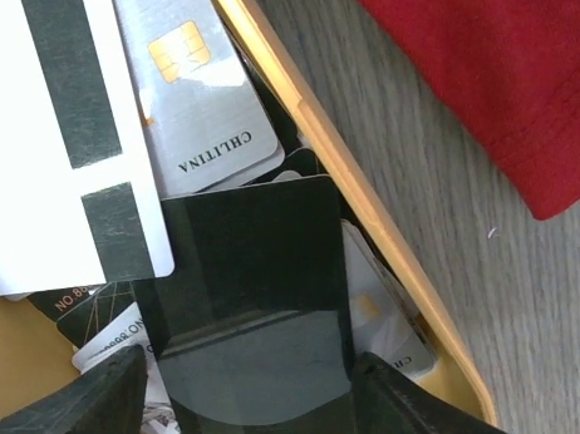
Suppose the image is rotated so its left edge becomes the top edge. Would the VIP credit card near x=3, y=58 be below or above the tucked VIP card near x=124, y=334? Answer: above
Does nudging the VIP credit card near x=3, y=58 on its right side, as the camera sees it, move it closer or farther, relative to the tucked VIP card near x=124, y=334? Answer: farther
Sorting by position in the frame with the lowest in the image listed first, which of the VIP credit card near x=3, y=58 or the tucked VIP card near x=124, y=334 comes first? Answer: the tucked VIP card
